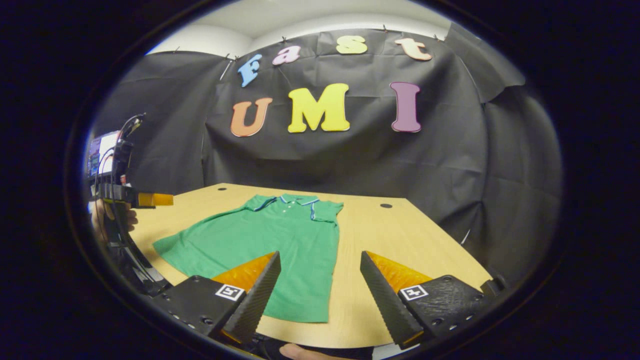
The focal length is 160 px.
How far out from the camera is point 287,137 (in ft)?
2.805

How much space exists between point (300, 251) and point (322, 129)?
26.86 inches

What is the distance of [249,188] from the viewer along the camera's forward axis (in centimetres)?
87.7

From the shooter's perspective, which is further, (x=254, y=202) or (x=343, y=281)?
(x=254, y=202)

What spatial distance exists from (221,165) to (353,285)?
115.3cm

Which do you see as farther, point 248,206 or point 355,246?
point 248,206

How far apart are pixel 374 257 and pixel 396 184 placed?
2.362 ft

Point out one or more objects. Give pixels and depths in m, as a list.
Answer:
- shirt (270,239): 0.369 m

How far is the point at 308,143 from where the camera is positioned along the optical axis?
0.826 m

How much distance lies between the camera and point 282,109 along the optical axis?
84.6cm

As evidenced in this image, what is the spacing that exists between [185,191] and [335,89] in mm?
1220

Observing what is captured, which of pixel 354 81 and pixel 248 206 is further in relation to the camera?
pixel 354 81

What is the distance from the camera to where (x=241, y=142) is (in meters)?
0.906

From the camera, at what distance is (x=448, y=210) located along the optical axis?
0.584 m

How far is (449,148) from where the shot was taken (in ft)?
1.875

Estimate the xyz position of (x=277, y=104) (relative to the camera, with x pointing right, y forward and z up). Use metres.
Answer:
(-0.277, 0.853, 0.563)

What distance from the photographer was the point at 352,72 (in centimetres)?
67.2

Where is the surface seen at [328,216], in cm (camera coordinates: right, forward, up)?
(2.3, 51.2, -11.8)
